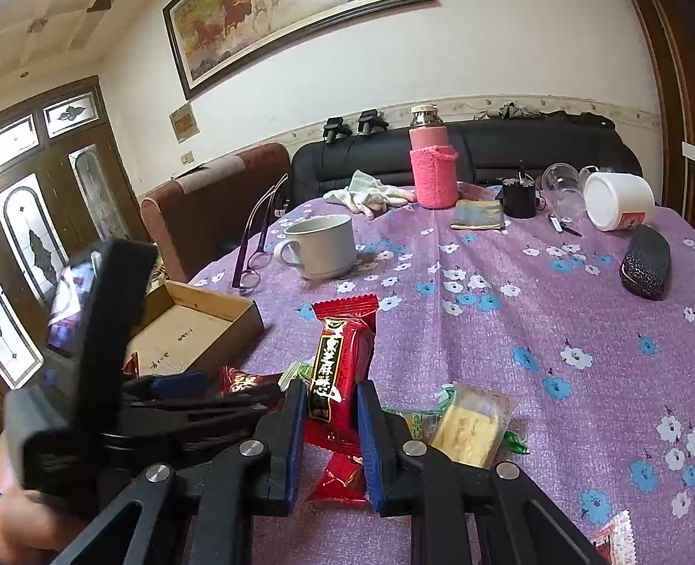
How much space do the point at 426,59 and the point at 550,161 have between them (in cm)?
81.9

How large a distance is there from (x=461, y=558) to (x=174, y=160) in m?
3.06

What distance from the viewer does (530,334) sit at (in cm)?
22.6

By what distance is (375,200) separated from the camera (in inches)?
22.38

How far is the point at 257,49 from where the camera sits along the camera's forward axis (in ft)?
5.10

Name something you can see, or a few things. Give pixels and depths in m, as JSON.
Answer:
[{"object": "yellow wafer pack", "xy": [473, 425], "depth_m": 0.151}, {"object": "long red snack bar", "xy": [342, 363], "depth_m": 0.121}, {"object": "purple flowered tablecloth", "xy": [557, 323], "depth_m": 0.227}]

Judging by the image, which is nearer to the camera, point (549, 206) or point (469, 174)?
point (549, 206)

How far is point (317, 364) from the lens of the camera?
125 millimetres

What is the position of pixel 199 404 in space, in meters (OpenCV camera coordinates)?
(-0.075, 0.061, 0.136)

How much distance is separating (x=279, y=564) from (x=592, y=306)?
32.9 cm

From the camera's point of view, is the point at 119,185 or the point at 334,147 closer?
the point at 334,147

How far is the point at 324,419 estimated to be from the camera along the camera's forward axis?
112 mm

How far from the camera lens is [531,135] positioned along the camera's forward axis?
3.690ft

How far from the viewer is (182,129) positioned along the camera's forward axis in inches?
83.86

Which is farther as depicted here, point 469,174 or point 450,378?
point 469,174

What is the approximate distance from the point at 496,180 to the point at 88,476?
1533 millimetres

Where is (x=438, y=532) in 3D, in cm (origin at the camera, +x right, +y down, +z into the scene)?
(2.0, 5.0, 4.5)

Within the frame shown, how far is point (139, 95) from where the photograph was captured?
6.682 ft
